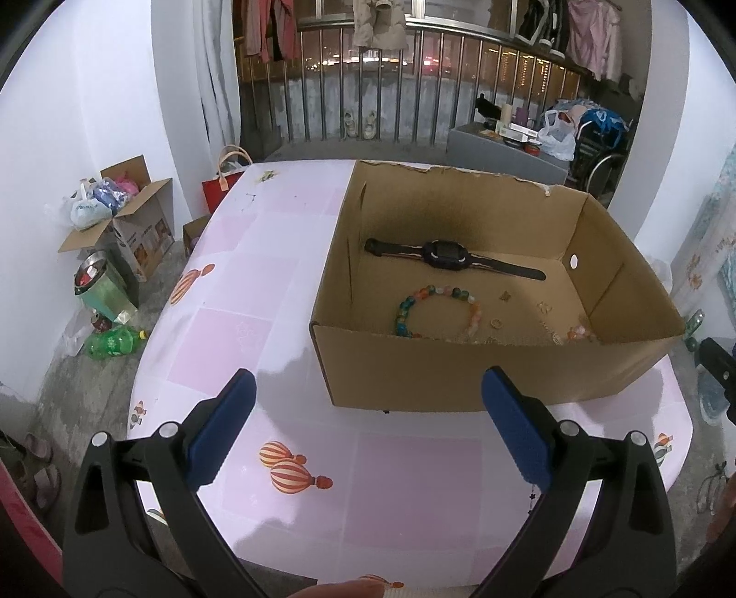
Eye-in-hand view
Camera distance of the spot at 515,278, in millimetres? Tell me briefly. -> The camera sees the spot at 515,278 at a depth of 315 mm.
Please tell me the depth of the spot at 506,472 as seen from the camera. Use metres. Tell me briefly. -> Seen from the camera, the spot at 506,472 lies at a depth of 0.174 m.
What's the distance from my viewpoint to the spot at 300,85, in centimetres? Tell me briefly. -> The spot at 300,85 appears at a camera distance of 169.9 cm.
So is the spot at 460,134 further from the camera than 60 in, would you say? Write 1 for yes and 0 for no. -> 0
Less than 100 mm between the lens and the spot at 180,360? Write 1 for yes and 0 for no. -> 0
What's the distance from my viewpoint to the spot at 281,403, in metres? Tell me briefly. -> Measured from the camera, the spot at 281,403 is 0.218 m away.
